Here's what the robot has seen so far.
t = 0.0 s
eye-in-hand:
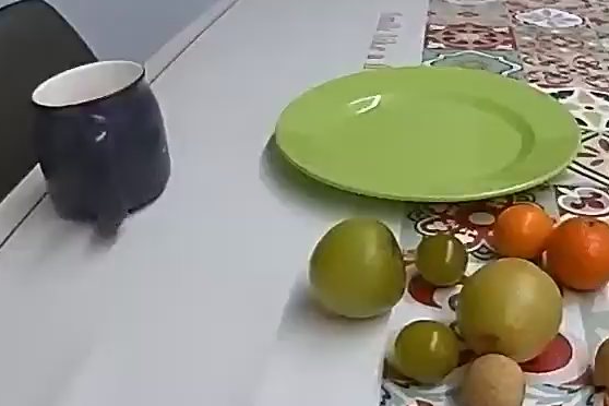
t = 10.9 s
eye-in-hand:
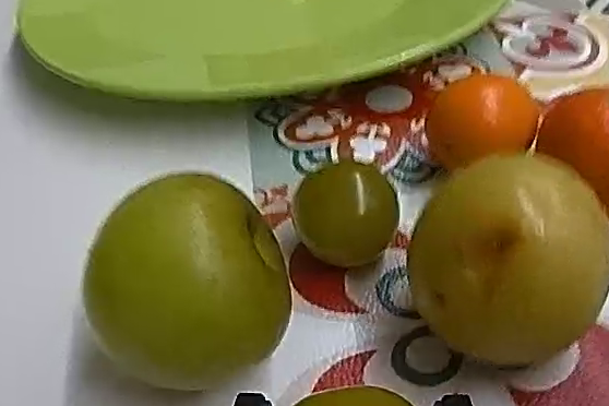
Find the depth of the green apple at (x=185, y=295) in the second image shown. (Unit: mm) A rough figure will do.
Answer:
around 131 mm
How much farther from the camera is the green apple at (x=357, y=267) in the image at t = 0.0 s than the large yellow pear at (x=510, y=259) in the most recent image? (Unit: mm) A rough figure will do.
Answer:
181 mm
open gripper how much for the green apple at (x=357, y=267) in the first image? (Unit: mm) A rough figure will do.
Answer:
around 48 mm
